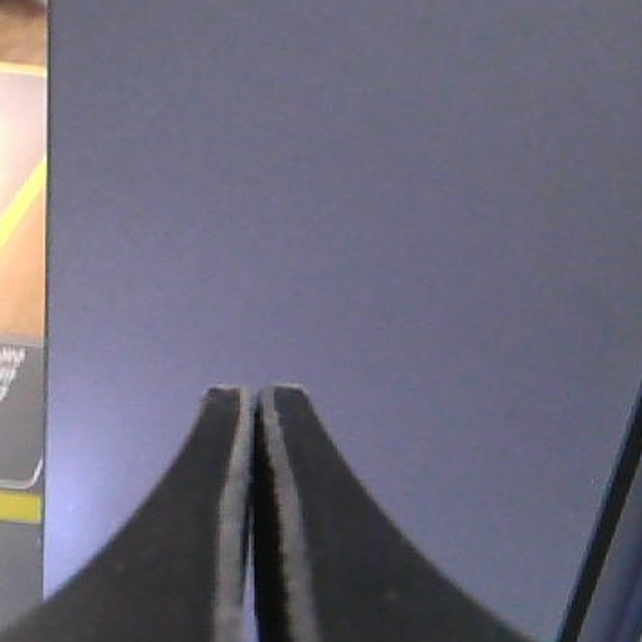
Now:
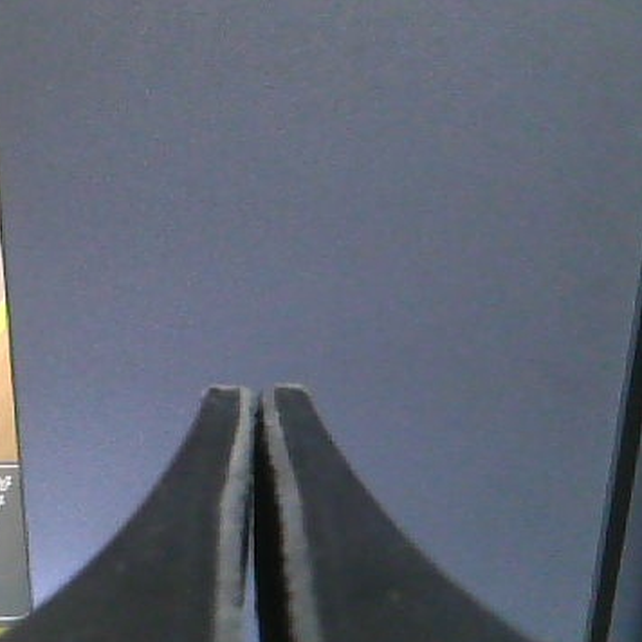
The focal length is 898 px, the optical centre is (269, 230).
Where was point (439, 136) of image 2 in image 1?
[507, 46]
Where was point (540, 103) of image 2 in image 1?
[621, 21]
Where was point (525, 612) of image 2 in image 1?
[524, 539]
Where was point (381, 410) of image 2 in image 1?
[406, 326]
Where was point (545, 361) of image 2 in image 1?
[583, 295]
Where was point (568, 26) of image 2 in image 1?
out of view
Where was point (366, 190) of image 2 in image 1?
[421, 97]
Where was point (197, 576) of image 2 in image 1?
on the gripper
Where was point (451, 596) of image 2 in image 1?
on the gripper
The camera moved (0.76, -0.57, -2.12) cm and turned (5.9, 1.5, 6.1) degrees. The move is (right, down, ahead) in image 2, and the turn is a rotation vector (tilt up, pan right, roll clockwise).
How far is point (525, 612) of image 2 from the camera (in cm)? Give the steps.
Match in image 1: (524, 539)
Lens distortion: small
Corrected for the turn = (524, 539) rotated by (-5.9, -1.5, -6.1) degrees = (546, 614)
Shift in x = 546 - 525 = 21 px
Pixels from centre = 546 - 269 = 277 px
Depth = (focal length · move right - pixels from centre · move ahead) / shift = (898 · 0.76 - 277 · (-2.12)) / 21 = (682.48 - (-587.24)) / 21 = 1269.72 / 21 = 60.5 cm
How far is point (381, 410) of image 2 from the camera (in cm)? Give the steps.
Match in image 1: (406, 326)
Lens distortion: small
Corrected for the turn = (406, 326) rotated by (-5.9, -1.5, -6.1) degrees = (398, 406)
Shift in x = 398 - 381 = 17 px
Pixels from centre = 398 - 269 = 129 px
Depth = (focal length · move right - pixels from centre · move ahead) / shift = (898 · 0.76 - 129 · (-2.12)) / 17 = (682.48 - (-273.48)) / 17 = 955.96 / 17 = 56.2 cm
